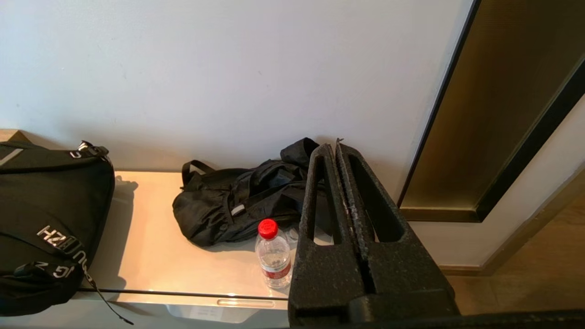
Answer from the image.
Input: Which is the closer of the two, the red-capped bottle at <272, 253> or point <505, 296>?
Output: It's the red-capped bottle at <272, 253>.
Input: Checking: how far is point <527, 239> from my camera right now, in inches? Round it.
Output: About 43in.
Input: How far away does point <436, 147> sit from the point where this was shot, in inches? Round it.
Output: That's 30in.
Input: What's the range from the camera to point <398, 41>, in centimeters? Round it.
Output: Roughly 56cm from the viewpoint.
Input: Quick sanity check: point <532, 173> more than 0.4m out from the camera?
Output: Yes
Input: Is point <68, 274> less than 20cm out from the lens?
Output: No
